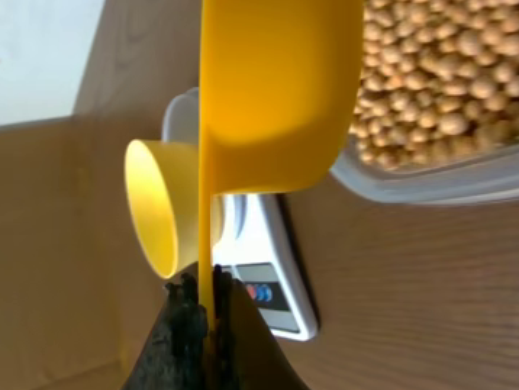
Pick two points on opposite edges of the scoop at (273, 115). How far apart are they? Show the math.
Physical span ≈ 3.2 cm
Opposite edges: (201, 114), (352, 117)
Span in pixels = √((352 - 201)² + (117 - 114)²) = 151 px
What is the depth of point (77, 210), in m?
1.15
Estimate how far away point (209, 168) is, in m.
0.10
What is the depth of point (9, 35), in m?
0.75
